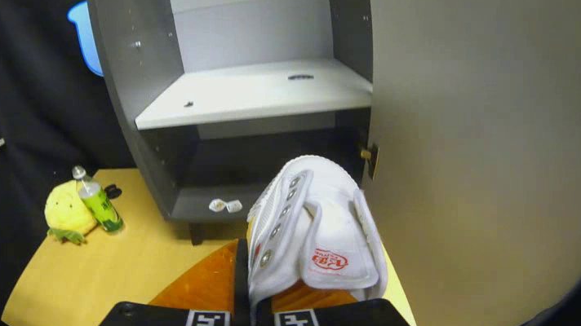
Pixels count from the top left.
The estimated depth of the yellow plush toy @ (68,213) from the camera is 45.6 centimeters.
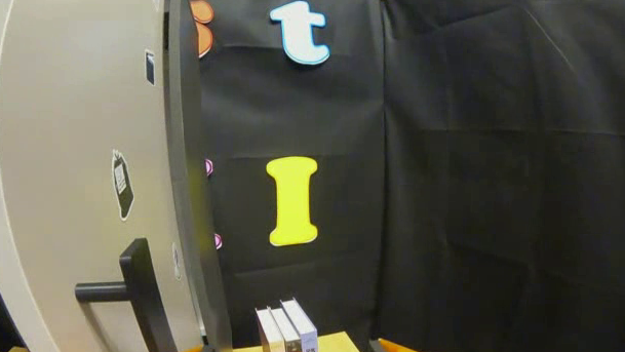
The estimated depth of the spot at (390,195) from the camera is 110.5 centimeters.
